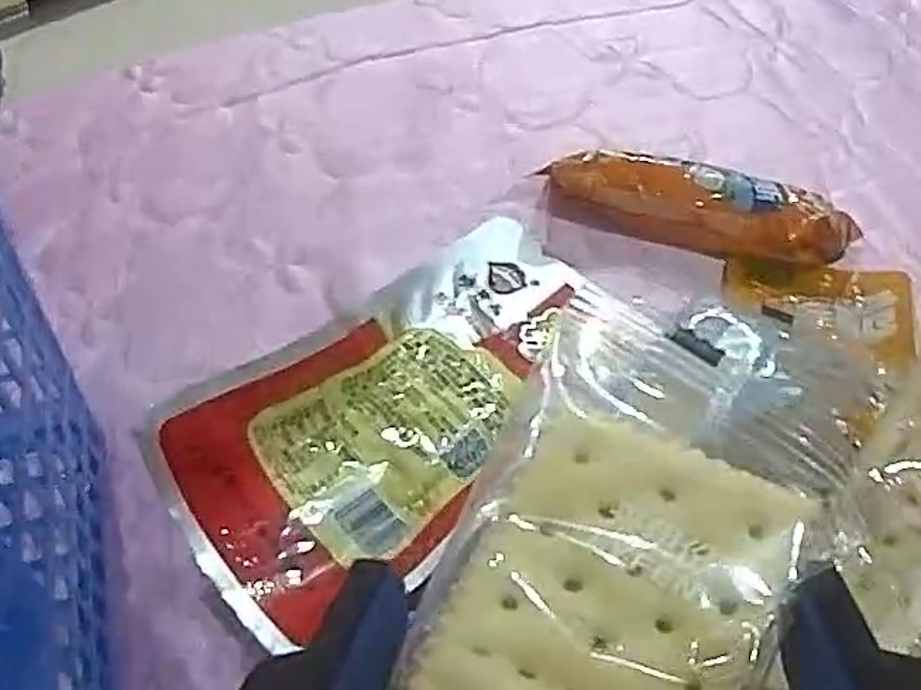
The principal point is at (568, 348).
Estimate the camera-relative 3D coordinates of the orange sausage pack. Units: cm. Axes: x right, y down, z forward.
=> (3.6, -4.5, 26.9)
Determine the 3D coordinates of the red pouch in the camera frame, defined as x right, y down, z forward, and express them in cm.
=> (-6.7, 3.4, 22.1)
